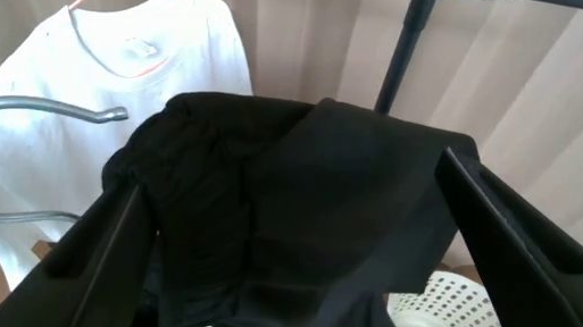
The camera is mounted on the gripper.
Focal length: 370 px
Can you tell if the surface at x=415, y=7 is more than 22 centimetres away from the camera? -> yes
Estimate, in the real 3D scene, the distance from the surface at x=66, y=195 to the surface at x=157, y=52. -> around 25 centimetres
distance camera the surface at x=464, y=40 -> around 76 centimetres
